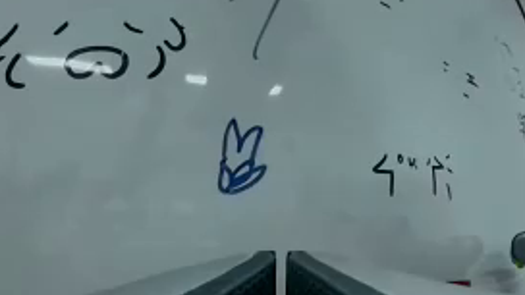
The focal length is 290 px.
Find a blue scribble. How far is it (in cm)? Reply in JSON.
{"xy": [242, 160], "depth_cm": 14.1}
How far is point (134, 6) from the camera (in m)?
0.14
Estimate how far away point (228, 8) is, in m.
0.17
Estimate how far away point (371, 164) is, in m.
0.18
